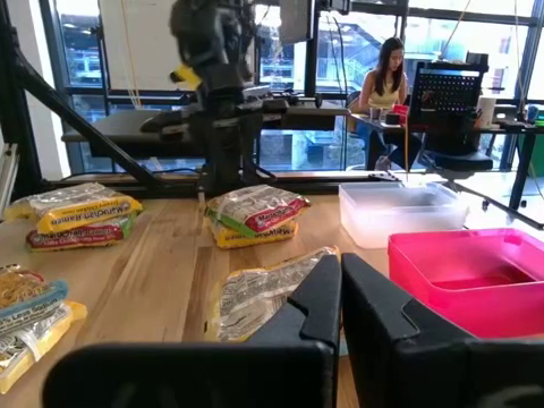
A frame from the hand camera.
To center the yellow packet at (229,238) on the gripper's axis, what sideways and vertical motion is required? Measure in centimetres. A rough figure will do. left 13 centimetres, down 18 centimetres
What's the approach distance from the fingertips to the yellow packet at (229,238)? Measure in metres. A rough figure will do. approximately 0.39 metres
